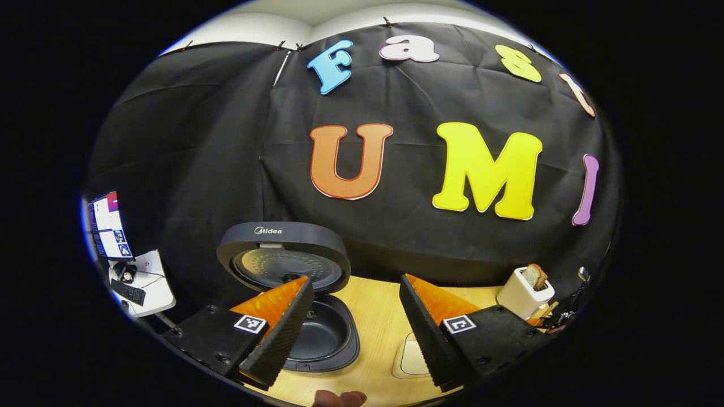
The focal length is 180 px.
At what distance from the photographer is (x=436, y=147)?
452 mm

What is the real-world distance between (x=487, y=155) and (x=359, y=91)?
1.616 ft

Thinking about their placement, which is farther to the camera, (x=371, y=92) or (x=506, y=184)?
(x=371, y=92)

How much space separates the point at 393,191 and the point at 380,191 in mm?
44

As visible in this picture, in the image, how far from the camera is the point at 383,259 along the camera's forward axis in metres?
0.592

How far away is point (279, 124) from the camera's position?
683mm

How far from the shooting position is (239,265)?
0.237 metres

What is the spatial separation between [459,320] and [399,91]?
0.642 meters

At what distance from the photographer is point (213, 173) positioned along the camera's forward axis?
59.5cm

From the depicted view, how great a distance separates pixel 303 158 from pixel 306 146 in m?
0.056

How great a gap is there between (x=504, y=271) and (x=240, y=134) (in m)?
1.266

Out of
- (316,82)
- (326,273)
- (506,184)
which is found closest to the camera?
(326,273)

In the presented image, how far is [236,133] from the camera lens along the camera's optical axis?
0.626m

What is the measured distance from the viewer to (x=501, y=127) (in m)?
0.337

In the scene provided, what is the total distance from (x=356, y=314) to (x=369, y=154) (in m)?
0.558

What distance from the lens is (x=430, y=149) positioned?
46.3cm

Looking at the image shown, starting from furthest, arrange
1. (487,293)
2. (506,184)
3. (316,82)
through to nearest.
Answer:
1. (316,82)
2. (487,293)
3. (506,184)

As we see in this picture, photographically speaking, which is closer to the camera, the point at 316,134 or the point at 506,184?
the point at 506,184

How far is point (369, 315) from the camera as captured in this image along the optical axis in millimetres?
432

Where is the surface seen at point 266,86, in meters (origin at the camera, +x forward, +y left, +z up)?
(0.650, 0.477, 0.705)

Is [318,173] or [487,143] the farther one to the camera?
[318,173]

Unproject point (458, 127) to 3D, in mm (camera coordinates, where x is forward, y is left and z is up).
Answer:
(400, -276, 247)

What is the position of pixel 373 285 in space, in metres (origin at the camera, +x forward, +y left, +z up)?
(0.582, -0.052, -0.318)
